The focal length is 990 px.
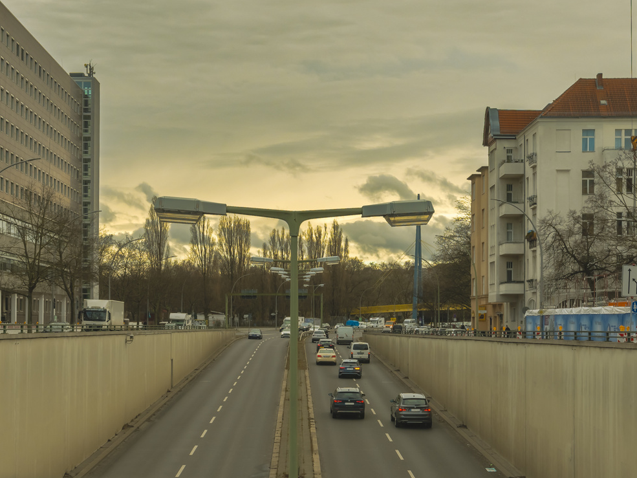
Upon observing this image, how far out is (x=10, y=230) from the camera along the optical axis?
76.3 m

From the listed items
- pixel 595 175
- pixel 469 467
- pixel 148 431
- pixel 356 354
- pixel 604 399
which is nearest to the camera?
pixel 604 399

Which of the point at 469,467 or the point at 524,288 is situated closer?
the point at 469,467

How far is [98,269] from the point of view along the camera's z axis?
220 ft

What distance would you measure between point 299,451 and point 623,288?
13891mm

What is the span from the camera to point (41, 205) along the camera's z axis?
62.5m

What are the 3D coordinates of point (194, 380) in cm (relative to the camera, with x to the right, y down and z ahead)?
(-853, 972, 6848)

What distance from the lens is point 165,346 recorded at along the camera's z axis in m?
62.0

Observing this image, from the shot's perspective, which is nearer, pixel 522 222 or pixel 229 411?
pixel 229 411

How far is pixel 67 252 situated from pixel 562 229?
31067 mm

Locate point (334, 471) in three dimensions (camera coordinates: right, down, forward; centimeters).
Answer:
(55, 799, 3418)

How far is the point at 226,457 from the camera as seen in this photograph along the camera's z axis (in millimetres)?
37257

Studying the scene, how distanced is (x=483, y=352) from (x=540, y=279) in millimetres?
7211

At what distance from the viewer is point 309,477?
105ft

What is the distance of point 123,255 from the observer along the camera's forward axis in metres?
71.9

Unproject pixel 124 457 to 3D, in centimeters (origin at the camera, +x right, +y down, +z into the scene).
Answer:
(-746, 839, 3815)

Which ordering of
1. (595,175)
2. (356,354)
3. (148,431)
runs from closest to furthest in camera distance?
(148,431)
(595,175)
(356,354)

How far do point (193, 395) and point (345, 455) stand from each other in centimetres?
2336

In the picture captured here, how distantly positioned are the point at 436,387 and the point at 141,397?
58.5ft

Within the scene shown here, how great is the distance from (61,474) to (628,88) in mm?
51043

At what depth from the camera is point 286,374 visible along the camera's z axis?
69.1m

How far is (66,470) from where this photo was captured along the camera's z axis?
34.4m

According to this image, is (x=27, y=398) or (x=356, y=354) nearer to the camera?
(x=27, y=398)
